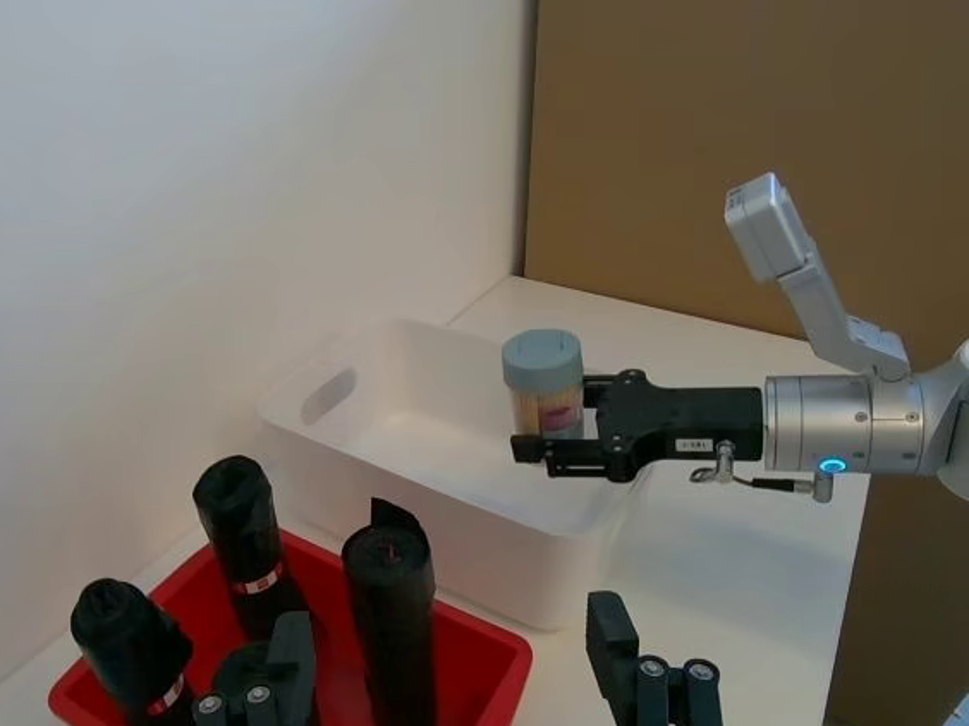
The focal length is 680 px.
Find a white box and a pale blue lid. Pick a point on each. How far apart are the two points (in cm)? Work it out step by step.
White box: at (397, 416), depth: about 70.9 cm
Pale blue lid: at (543, 361), depth: about 41.8 cm
Offset in the image plane: about 10.8 cm
Depth offset = 70.9 - 41.8 = 29.1 cm
Straight-line distance = sqrt(offset in the image plane^2 + depth offset^2) = sqrt(10.8^2 + 29.1^2) = 31.0 cm
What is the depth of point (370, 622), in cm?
35.5
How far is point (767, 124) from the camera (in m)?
0.751
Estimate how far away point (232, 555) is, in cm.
40.7
